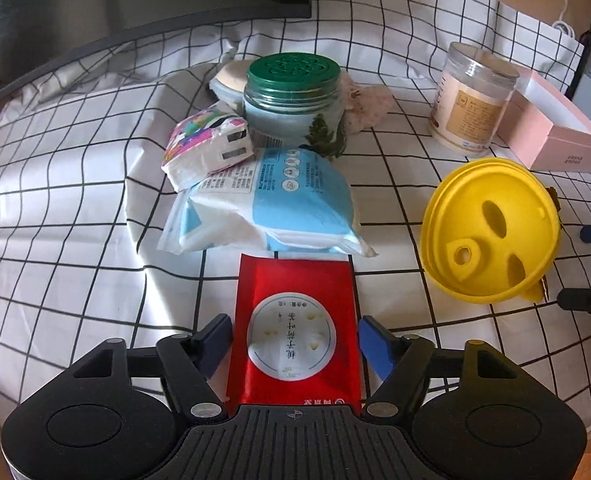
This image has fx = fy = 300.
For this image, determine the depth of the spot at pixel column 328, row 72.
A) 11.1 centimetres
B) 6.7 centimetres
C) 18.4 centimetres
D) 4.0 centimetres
C
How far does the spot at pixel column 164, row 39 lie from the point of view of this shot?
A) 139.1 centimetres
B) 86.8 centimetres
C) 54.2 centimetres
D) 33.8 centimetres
D
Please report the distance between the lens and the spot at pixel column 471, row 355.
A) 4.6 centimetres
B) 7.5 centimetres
B
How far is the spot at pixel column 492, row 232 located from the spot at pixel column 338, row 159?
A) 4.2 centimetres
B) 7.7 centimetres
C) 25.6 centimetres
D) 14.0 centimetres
D
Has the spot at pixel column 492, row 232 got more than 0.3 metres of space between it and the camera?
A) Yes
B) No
B
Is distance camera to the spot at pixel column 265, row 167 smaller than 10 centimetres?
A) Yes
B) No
B
